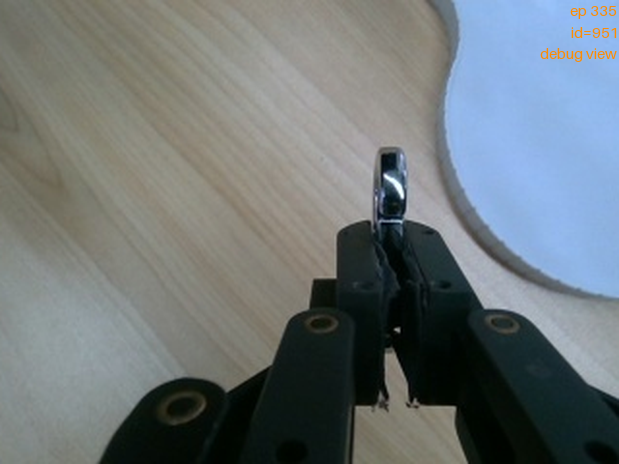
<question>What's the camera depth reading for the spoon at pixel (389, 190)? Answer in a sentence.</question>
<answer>The range from the camera to the spoon at pixel (389, 190) is 9.7 centimeters.</answer>
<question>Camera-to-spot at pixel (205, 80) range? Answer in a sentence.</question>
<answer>The spot at pixel (205, 80) sits 22.7 centimeters from the camera.</answer>
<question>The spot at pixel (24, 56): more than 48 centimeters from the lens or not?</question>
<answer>no</answer>
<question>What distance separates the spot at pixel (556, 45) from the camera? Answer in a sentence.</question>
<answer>Measured from the camera, the spot at pixel (556, 45) is 20.3 centimeters away.</answer>
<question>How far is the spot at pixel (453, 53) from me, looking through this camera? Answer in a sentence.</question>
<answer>The spot at pixel (453, 53) has a depth from the camera of 20.9 centimeters.</answer>
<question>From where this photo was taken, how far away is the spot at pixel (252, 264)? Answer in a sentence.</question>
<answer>From where the picture was taken, the spot at pixel (252, 264) is about 20.8 centimeters away.</answer>
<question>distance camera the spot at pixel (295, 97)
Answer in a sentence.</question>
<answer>The distance from the camera to the spot at pixel (295, 97) is 22.1 centimeters.</answer>
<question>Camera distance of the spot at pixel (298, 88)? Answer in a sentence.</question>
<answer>From the viewpoint of this photo, the spot at pixel (298, 88) is 22.2 centimeters away.</answer>
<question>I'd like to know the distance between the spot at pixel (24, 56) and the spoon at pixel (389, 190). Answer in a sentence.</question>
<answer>Taking depth into account, the spot at pixel (24, 56) and the spoon at pixel (389, 190) are 23.6 centimeters apart.</answer>
